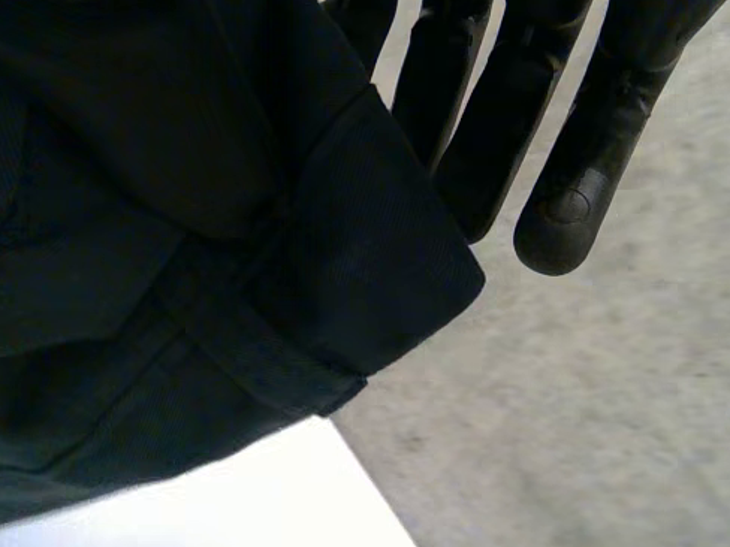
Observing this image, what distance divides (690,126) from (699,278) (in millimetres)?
156

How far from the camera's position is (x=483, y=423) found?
2.208ft

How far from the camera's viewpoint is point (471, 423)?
0.679 meters

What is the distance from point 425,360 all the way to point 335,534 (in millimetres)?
216

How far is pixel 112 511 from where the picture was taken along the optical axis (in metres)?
0.441

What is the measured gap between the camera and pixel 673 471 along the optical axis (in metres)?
0.586

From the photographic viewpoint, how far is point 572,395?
631 millimetres

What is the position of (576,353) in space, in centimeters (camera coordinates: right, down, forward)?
(22.7, 8.6, 63.1)

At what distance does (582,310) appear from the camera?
62.9cm

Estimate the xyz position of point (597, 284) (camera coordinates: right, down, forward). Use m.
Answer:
(0.248, 0.012, 0.624)

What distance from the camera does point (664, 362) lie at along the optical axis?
1.943 feet

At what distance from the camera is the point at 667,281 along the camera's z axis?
0.594m

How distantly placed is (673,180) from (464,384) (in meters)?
0.315

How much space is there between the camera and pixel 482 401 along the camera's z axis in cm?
67.5

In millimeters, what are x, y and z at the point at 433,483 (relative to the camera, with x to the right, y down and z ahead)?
(80, 246, 697)

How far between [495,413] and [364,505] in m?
0.184

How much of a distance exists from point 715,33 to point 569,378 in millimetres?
385

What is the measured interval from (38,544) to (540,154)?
0.580 metres
